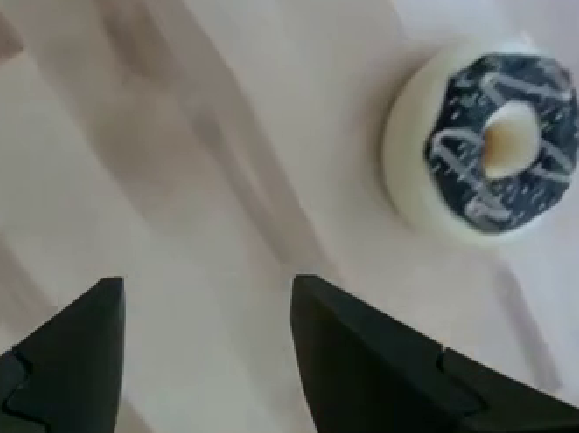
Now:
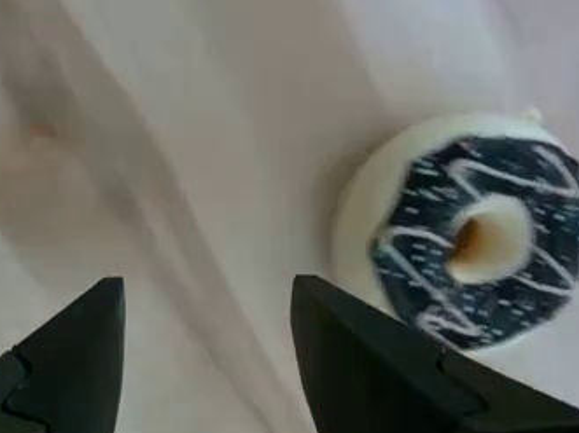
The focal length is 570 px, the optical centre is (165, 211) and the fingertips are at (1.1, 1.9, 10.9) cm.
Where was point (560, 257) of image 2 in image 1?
[562, 149]
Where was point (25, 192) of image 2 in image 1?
[127, 127]
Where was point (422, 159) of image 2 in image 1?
[456, 73]
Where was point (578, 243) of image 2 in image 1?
[573, 138]
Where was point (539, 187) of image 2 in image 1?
[543, 93]
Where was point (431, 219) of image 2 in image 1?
[469, 121]
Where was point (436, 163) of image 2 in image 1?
[468, 76]
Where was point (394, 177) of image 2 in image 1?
[436, 89]
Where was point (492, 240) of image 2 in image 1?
[510, 139]
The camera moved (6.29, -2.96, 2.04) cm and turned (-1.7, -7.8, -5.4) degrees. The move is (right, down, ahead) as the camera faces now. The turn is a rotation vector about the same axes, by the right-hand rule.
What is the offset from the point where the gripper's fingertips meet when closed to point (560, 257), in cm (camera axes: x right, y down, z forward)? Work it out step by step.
Same point in image 1: (562, 149)
Lens distortion: small
With the camera's turn undone = (562, 149) rotated by (1.7, 7.8, 5.4) degrees = (697, 170)
Disparity in x = 697 − 560 = 137 px
Pixels from centre = 697 − 165 = 532 px
Depth = (focal length × move right − pixels from centre × move ahead) ÷ disparity = (570 × 6.29 − 532 × 2.04) ÷ 137 = (3585.3 − 1085.28) ÷ 137 = 2500.02 ÷ 137 = 18.2 cm
Right of the camera ≈ 12.8 cm
Down from the camera ≈ 1.5 cm
From the fingertips = (right, down, depth) − fingertips = (12.8, 1.5, 18.2) − (1.1, 1.9, 10.9) = (11.7, -0.4, 7.3) cm
Between the fingers? no
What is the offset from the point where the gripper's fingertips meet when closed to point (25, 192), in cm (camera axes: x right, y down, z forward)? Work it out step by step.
Same point in image 1: (127, 127)
Lens distortion: small
With the camera's turn undone = (127, 127) rotated by (1.7, 7.8, 5.4) degrees = (214, 110)
Disparity in x = 214 − 25 = 189 px
Pixels from centre = 214 − 165 = 49 px
Depth = (focal length × move right − pixels from centre × move ahead) ÷ disparity = (570 × 6.29 − 49 × 2.04) ÷ 189 = (3585.3 − 99.96) ÷ 189 = 3485.34 ÷ 189 = 18.4 cm
Right of the camera = (x − centre x) × depth ÷ focal length = (25 − 165) × 18.4 ÷ 570 = -4.5 cm
Down from the camera = (y − centre y) × depth ÷ focal length = (192 − 211) × 18.4 ÷ 570 = -0.6 cm
From the fingertips = (right, down, depth) − fingertips = (-4.5, -0.6, 18.4) − (1.1, 1.9, 10.9) = (-5.6, -2.5, 7.5) cm
Between the fingers? no
